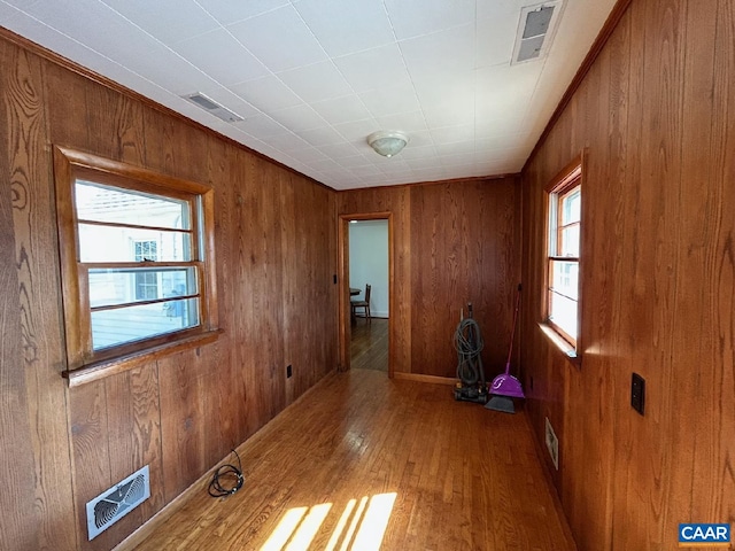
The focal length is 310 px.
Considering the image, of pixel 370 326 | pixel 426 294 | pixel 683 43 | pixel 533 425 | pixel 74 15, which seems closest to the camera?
pixel 683 43

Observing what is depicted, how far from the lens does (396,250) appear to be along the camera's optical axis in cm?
393

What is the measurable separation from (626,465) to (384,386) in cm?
283

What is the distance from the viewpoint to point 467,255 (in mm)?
3643

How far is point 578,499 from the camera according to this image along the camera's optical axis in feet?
5.21

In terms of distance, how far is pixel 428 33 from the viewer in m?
1.28

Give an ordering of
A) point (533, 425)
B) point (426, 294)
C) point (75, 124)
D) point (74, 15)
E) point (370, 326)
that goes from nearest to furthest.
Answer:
point (74, 15), point (75, 124), point (533, 425), point (426, 294), point (370, 326)

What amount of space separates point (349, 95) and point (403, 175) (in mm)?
1749

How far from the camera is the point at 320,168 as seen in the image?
10.3ft

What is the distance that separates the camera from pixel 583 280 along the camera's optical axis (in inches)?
59.7

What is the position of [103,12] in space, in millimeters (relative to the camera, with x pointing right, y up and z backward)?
(-978, 978, -1138)

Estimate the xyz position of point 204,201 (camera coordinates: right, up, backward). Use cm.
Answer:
(-115, 52, -217)

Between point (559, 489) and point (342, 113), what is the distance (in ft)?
8.91

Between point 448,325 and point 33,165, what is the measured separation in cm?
363

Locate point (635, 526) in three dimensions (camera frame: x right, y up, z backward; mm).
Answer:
(903, -845, -1032)

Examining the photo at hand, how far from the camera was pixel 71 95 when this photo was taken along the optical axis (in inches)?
56.9

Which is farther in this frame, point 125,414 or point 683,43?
point 125,414

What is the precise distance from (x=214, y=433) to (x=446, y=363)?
261cm

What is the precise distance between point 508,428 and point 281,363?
7.24 feet

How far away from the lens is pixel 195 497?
2014mm

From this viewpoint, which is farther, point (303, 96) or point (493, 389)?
point (493, 389)

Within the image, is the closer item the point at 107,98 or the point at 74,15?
the point at 74,15

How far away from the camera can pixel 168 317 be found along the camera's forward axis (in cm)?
201
